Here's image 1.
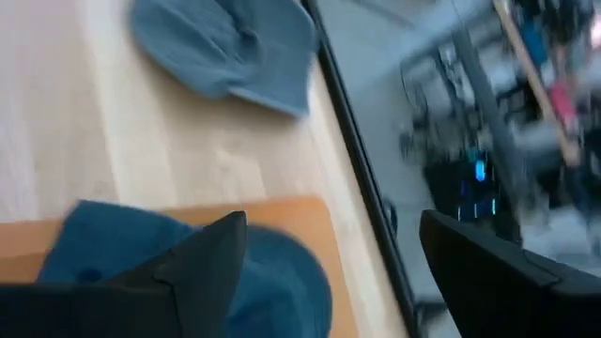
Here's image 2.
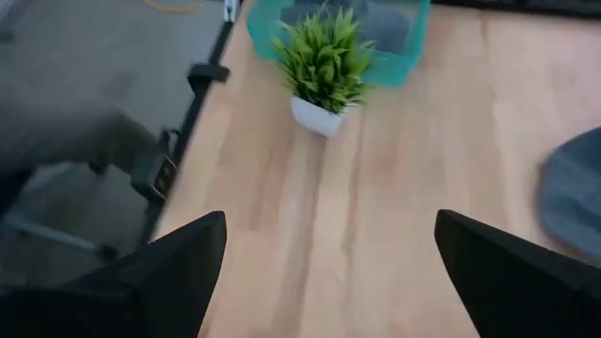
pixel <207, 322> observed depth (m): 0.333
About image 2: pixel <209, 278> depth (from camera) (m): 0.092
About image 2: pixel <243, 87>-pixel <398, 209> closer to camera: pixel <398, 209>
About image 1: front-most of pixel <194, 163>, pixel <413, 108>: pixel <194, 163>
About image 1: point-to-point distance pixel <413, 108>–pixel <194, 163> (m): 2.574
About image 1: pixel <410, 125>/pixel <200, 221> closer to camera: pixel <200, 221>
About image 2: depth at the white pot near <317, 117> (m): 0.403
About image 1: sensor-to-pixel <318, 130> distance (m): 0.419
